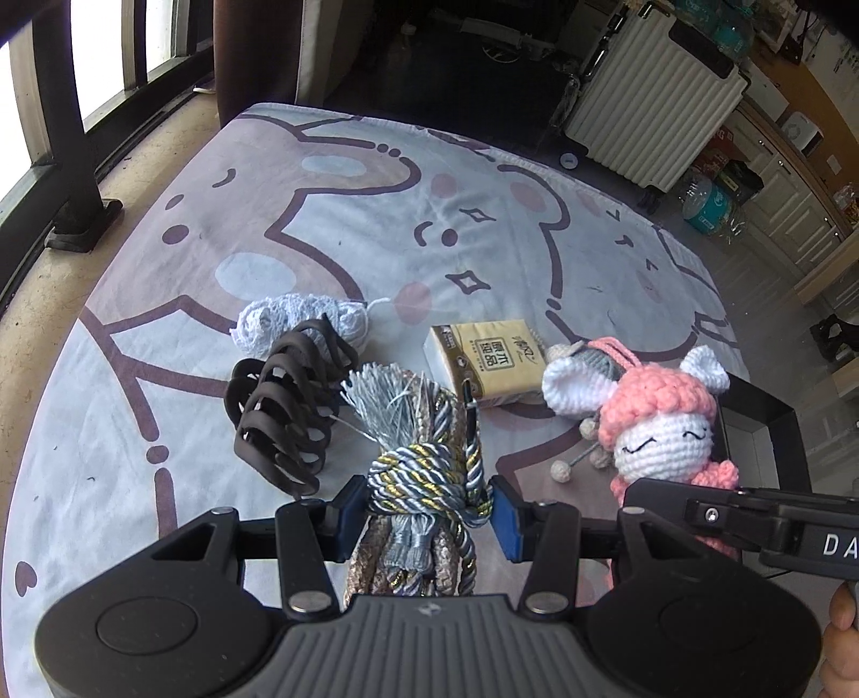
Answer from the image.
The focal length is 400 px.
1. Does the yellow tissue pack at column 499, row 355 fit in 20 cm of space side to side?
yes
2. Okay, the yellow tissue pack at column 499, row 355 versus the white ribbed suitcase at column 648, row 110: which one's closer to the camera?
Closer: the yellow tissue pack
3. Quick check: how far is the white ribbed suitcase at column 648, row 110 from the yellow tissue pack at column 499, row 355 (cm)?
Just about 91.9 cm.
